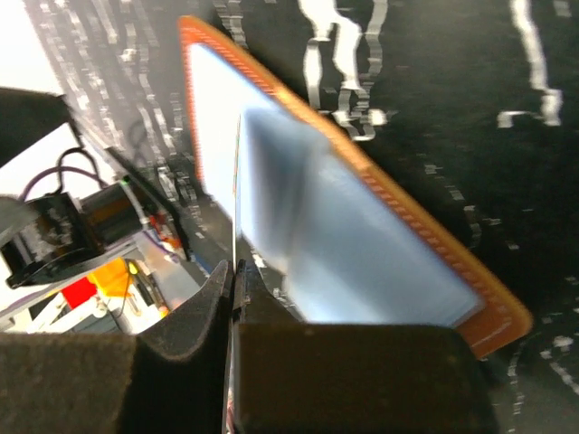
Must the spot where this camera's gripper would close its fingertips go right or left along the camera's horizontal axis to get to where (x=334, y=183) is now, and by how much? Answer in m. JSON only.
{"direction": "right", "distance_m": 0.035}

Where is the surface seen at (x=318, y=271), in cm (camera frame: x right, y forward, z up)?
(1.2, 16.3, -2.3)

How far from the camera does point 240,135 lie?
16.2 centimetres

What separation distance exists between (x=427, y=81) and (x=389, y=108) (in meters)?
0.014

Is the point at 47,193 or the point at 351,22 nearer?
the point at 351,22

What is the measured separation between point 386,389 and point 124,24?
0.261 m

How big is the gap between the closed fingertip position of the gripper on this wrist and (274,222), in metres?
0.036

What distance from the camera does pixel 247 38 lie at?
141mm

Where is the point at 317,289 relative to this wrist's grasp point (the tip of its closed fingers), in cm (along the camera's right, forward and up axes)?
(3.3, 2.3, -1.2)

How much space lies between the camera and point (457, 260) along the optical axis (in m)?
0.105

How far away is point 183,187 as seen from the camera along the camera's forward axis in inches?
11.74

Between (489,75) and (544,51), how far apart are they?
10mm

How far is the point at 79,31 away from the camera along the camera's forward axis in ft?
1.048

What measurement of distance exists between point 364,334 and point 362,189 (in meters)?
0.089

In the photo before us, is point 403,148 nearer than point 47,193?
Yes

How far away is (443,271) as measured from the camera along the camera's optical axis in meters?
0.107

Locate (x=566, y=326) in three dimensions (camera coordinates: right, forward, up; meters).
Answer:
(0.065, 0.098, -0.026)

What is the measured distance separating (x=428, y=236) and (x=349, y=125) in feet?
0.133

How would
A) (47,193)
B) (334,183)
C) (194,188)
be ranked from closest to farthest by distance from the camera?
(334,183), (194,188), (47,193)

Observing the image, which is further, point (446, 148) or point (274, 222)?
point (274, 222)

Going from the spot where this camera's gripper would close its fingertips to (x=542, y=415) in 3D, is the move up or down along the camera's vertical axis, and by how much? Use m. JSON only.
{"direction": "down", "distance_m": 0.038}

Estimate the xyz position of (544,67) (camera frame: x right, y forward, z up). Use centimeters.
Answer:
(4.6, 7.5, 2.7)

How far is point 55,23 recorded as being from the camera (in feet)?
1.242

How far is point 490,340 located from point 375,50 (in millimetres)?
80

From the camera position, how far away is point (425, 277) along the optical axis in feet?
0.369

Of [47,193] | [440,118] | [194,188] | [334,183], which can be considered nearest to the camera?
[440,118]

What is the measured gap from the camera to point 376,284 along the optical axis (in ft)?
0.437
